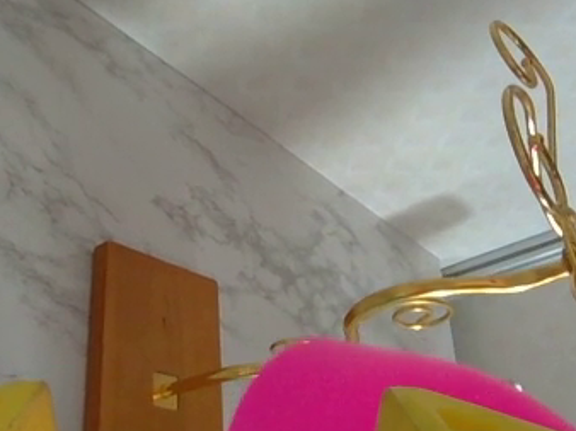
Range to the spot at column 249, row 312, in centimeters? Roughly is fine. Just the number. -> 64
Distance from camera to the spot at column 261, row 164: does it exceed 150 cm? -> no
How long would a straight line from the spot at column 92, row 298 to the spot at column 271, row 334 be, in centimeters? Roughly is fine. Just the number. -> 21
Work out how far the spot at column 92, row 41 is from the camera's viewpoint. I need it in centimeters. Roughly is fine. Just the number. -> 60
